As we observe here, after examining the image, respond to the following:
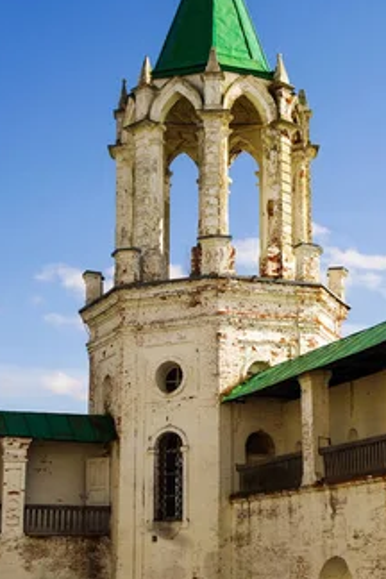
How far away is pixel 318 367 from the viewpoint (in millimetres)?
19618

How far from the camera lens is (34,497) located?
2632cm

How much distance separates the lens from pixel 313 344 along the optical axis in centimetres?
2515

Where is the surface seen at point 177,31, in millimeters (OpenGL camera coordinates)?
(-380, 6534, -27738)

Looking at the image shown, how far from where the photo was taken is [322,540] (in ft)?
64.6

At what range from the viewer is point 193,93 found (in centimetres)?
2599

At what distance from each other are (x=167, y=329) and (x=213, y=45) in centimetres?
705

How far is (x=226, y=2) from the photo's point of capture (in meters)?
27.8

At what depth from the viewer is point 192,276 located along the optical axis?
25056mm

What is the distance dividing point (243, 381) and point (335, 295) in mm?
3646

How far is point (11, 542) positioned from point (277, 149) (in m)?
11.0

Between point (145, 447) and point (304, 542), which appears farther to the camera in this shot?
point (145, 447)

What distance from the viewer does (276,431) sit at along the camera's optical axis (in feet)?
80.7

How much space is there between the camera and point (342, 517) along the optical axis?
749 inches

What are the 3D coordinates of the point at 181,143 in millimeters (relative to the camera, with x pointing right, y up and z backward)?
(-298, 3784, -28452)

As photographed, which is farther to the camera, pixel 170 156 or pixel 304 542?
pixel 170 156

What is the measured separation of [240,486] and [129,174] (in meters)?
8.35

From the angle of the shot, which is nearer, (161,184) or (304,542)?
(304,542)

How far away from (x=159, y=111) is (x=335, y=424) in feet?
28.9

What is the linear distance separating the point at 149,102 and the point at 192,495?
30.7ft

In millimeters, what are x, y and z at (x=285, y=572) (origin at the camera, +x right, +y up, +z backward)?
(1788, -5501, -21144)
